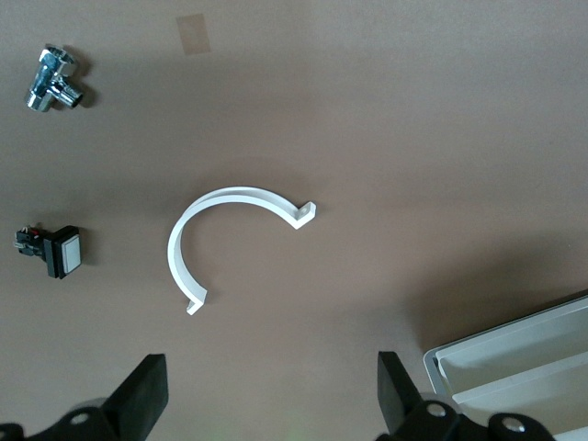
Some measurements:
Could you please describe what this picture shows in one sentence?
Black gripper fingers reach over a plain beige-grey surface holding a white C-shaped piece, a shiny metal fitting and a small black part with a pale square face, with part of a pale tray at the lower right.
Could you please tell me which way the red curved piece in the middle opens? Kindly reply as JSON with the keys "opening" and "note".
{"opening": "toward the lower right", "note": "The curved piece is white, not red."}
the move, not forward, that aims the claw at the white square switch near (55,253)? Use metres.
left 0.242 / up 0.014
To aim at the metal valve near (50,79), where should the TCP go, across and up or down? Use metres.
left 0.201 / up 0.174
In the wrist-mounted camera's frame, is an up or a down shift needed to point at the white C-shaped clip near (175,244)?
up
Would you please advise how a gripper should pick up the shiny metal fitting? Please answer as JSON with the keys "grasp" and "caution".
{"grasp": "Close the fingers firmly across its main body", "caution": "The smooth, rounded metal may slip or roll, so lift it slowly"}
